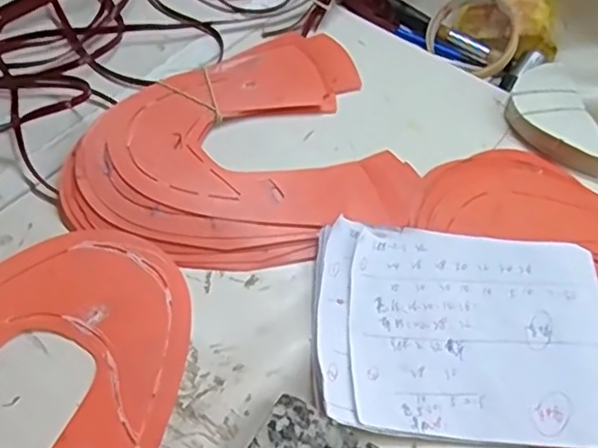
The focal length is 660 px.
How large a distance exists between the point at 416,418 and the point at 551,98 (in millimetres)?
309

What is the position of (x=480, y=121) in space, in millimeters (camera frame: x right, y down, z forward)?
(155, -88, 570)

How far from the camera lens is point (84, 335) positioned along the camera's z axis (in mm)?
431

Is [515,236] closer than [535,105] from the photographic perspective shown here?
Yes

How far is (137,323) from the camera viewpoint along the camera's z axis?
0.440 metres

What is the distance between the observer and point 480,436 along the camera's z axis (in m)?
0.417

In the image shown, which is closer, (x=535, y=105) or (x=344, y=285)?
(x=344, y=285)

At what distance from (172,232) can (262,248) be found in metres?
0.067

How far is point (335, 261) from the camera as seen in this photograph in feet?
1.536

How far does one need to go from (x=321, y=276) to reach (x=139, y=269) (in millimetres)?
128

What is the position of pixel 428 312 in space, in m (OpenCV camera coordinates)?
(0.089, 0.061, 0.458)

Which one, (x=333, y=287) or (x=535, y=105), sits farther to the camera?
(x=535, y=105)

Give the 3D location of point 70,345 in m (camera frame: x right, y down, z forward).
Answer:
(-0.150, 0.080, 0.426)

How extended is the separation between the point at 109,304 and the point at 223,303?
78 mm

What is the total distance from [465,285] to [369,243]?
2.87 inches

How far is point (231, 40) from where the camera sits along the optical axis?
0.599 m

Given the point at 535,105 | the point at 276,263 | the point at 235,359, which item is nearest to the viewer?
the point at 235,359

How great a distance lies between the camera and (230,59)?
0.580 m

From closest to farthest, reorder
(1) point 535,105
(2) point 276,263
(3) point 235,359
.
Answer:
1. (3) point 235,359
2. (2) point 276,263
3. (1) point 535,105

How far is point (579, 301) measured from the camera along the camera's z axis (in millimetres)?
465

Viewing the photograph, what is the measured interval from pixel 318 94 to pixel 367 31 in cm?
10.3

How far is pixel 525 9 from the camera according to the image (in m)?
0.650

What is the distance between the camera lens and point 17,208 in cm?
48.4
